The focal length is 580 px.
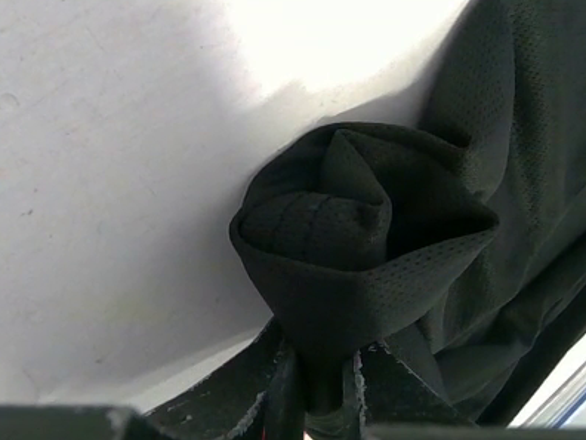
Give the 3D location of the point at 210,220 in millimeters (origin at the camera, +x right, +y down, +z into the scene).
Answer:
(-16, 0, 118)

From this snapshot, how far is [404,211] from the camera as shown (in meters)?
0.133

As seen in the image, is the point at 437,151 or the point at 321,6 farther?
the point at 437,151

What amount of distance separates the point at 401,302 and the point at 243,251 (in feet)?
0.112

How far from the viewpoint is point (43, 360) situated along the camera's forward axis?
0.371ft

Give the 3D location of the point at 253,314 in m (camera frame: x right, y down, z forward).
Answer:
(-0.009, 0.023, 0.143)

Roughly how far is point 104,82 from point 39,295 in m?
0.040

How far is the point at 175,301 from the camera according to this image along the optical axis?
0.125m

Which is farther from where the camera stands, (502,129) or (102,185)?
(502,129)

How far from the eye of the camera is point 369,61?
0.119 metres

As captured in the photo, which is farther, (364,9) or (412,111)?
(412,111)

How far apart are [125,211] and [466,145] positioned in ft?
0.255

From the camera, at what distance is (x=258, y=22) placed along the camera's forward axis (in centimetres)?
10.0

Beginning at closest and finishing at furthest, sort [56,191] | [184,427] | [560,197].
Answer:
1. [184,427]
2. [56,191]
3. [560,197]

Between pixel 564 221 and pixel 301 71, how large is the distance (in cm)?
15.2

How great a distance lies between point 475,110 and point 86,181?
0.086 m

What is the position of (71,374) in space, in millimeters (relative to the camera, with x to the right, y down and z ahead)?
(-44, 31, 119)

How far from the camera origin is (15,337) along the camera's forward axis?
107 mm

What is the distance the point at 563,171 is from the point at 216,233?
0.121 m

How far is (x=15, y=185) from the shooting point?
0.092 meters

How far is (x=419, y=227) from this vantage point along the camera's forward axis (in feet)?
0.437

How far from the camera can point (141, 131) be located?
0.099 metres

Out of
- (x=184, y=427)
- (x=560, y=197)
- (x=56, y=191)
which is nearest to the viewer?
(x=184, y=427)
